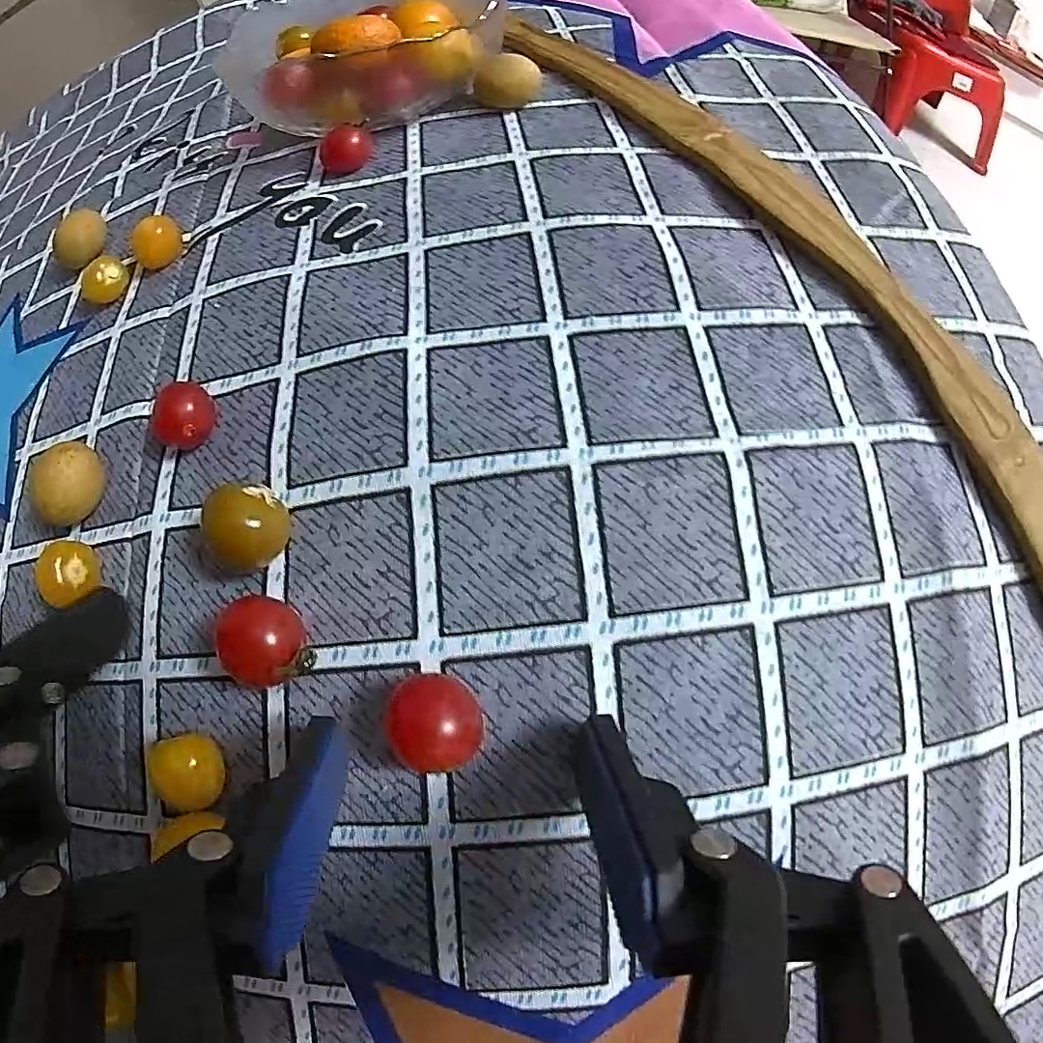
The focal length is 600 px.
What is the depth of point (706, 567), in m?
0.131
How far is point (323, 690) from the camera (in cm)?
13.7
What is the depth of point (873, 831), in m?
0.107
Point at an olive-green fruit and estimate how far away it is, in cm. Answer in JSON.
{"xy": [244, 527], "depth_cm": 13.3}
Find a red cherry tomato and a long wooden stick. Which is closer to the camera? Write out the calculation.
Red cherry tomato: at (433, 722), depth ≈ 11.6 cm
Long wooden stick: at (840, 252), depth ≈ 13.7 cm
Depths: 11.6 < 13.7
Closer: red cherry tomato
